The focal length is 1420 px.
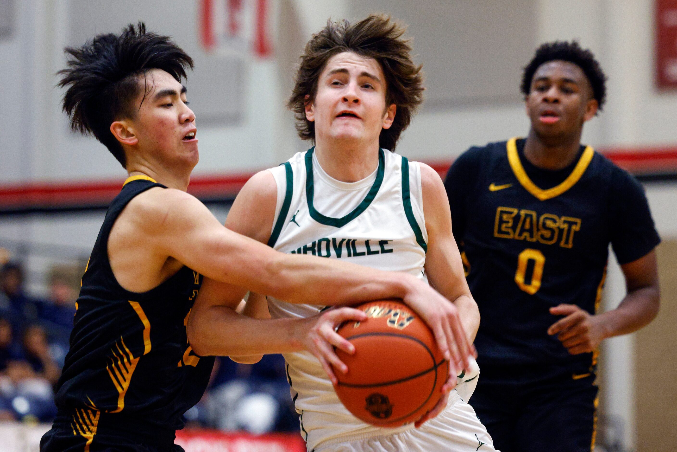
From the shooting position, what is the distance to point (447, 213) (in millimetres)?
5301

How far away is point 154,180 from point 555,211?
2.24 metres

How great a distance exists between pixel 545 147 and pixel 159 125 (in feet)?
8.03

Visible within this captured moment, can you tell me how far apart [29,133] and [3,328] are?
5587 millimetres

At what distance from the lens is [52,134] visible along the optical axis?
21594 millimetres

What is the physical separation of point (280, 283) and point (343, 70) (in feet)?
3.41

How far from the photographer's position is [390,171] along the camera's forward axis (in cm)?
534

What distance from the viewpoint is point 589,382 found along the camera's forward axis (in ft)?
22.0

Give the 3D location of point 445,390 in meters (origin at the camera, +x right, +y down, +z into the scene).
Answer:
(0.34, 0.51, 4.45)

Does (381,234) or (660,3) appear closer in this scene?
(381,234)

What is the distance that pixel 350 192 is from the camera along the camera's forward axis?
5187mm

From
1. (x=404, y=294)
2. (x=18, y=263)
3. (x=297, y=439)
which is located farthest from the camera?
(x=18, y=263)

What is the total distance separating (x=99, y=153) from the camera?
69.7ft

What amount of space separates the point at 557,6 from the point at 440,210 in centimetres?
1246

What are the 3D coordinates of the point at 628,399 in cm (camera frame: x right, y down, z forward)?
(318, 190, 1555)

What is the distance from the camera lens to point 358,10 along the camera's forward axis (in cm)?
1844

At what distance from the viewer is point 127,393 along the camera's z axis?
4.82 meters

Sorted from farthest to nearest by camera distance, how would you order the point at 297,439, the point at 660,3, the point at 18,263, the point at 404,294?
1. the point at 18,263
2. the point at 660,3
3. the point at 297,439
4. the point at 404,294

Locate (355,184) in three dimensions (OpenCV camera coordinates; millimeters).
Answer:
(63, -151, 5215)

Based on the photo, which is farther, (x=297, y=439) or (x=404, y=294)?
(x=297, y=439)

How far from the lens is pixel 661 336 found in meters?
15.4

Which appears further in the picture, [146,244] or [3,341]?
[3,341]

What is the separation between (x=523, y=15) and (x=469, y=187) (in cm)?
1079
